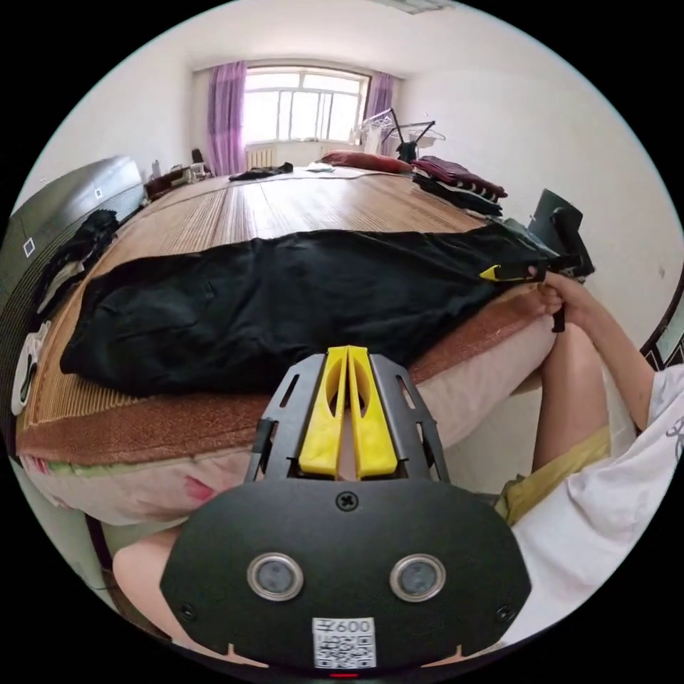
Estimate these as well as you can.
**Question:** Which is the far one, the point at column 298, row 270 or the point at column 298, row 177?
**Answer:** point at column 298, row 177

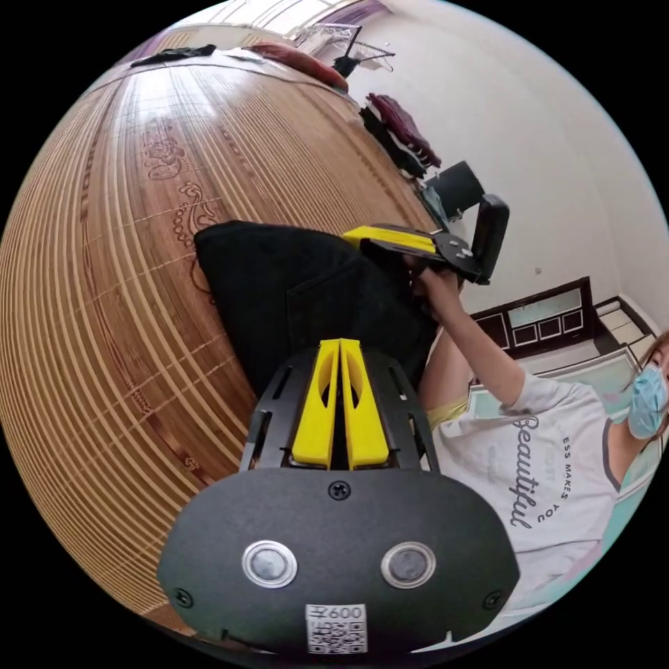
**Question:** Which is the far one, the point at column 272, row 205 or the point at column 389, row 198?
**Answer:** point at column 389, row 198

